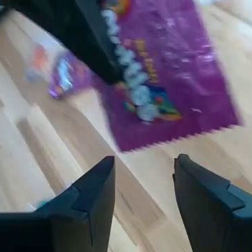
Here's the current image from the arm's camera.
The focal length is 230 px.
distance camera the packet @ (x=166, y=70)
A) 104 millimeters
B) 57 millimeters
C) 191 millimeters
A
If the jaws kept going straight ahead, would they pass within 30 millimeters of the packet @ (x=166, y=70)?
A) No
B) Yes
A
